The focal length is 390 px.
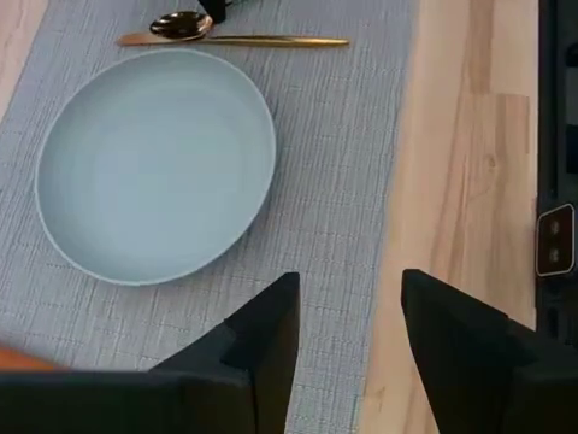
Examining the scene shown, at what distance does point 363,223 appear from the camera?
29.6cm

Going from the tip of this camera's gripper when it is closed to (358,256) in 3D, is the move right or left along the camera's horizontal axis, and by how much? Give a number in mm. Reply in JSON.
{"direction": "right", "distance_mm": 34}

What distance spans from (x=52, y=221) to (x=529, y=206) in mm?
366

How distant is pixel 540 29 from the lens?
1.029ft

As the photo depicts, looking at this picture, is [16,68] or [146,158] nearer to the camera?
[146,158]

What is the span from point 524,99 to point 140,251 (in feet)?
1.079

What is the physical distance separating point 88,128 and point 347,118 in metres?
0.222

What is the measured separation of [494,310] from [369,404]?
0.219m

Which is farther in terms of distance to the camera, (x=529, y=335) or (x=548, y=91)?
(x=548, y=91)

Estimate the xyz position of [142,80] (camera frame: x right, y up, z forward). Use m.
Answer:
(-0.126, 0.119, 0.347)

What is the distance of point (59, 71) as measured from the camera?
0.387 metres

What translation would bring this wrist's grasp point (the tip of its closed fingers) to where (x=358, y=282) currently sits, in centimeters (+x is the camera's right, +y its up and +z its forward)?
(3.4, -2.8, 17.6)

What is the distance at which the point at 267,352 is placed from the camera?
0.214ft

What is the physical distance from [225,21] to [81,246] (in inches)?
9.30

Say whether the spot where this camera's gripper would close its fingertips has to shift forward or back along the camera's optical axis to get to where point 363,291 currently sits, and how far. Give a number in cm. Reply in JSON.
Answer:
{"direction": "forward", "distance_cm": 17.4}

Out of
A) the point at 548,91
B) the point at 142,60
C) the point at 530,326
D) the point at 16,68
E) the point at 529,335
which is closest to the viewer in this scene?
the point at 529,335

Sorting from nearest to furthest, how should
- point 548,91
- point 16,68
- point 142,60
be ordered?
1. point 548,91
2. point 142,60
3. point 16,68

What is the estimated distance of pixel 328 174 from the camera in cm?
31.1

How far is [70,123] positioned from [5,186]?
87 mm

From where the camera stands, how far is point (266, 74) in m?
0.345

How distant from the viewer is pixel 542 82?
0.987 feet

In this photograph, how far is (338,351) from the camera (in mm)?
275

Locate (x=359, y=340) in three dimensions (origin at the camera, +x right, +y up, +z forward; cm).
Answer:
(5.1, -8.8, 27.4)

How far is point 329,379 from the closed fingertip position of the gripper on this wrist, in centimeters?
18.8

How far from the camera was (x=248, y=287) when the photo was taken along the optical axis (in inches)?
11.74

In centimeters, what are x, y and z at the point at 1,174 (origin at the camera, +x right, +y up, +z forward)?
(-25.8, 3.8, 36.7)

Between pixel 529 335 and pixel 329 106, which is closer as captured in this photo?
pixel 529 335
